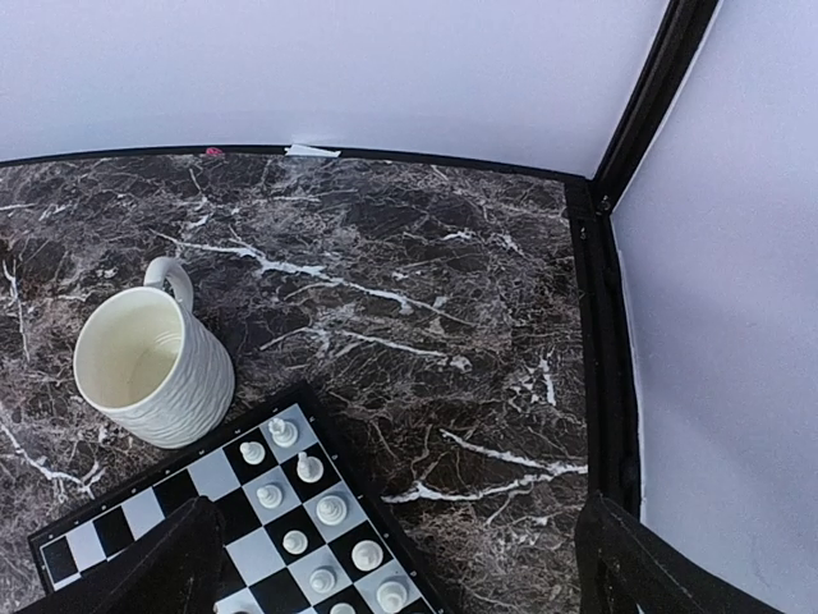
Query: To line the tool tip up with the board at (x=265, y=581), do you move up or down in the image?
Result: Down.
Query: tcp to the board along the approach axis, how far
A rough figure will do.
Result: 3 inches.
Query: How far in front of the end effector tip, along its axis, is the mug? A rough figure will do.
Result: 8 inches.
